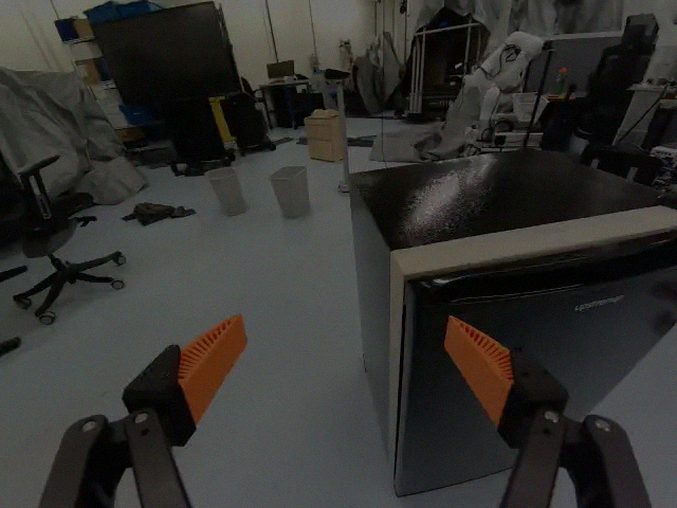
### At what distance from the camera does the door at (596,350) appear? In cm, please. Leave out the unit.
38.1

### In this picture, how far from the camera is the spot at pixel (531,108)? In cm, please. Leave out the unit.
200.5

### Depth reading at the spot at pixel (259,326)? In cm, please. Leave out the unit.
124.9

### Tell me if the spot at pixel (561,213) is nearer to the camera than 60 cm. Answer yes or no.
yes

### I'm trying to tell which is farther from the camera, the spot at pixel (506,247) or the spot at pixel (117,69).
spot at pixel (117,69)

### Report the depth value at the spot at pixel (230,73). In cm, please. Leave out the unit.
288.3

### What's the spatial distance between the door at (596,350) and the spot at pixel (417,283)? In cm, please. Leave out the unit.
34.5

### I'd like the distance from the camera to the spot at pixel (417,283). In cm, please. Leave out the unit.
27.2

